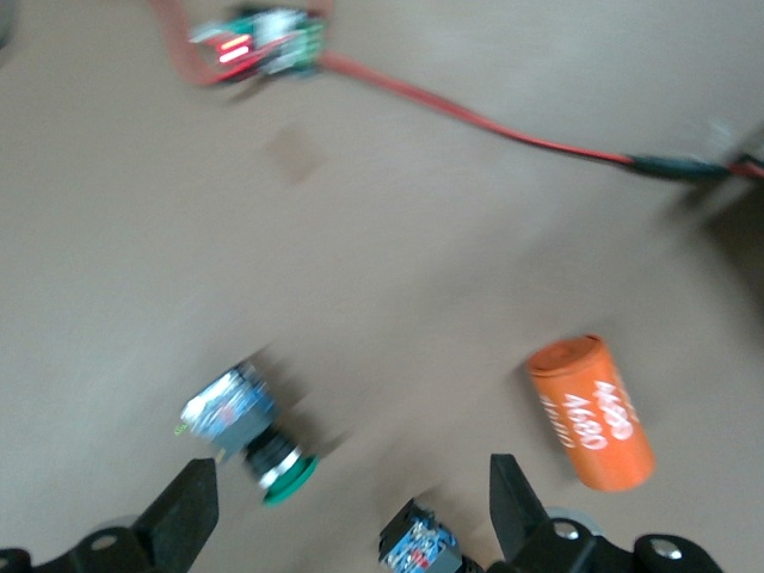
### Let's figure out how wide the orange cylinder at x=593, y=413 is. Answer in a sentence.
The physical width of the orange cylinder at x=593, y=413 comes out to 0.045 m.

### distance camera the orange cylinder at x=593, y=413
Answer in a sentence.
From the lens, the orange cylinder at x=593, y=413 is about 0.250 m away.

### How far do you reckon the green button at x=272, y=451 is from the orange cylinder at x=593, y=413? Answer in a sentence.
The green button at x=272, y=451 and the orange cylinder at x=593, y=413 sit about 0.179 m from each other.

